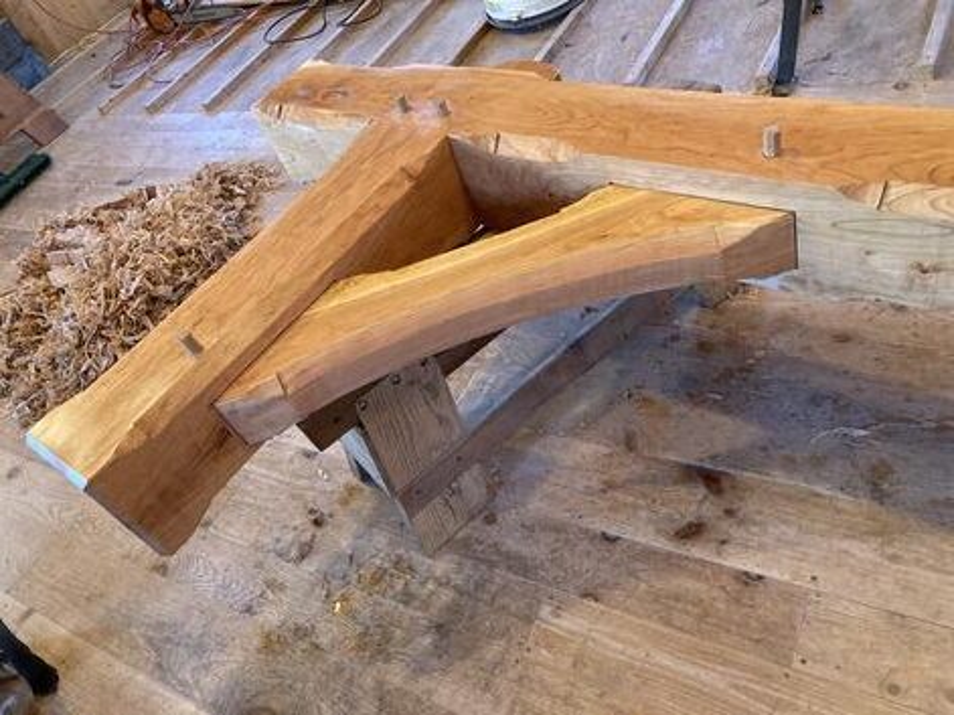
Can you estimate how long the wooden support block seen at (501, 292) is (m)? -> about 0.88 m
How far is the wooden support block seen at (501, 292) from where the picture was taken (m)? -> about 1.73 m
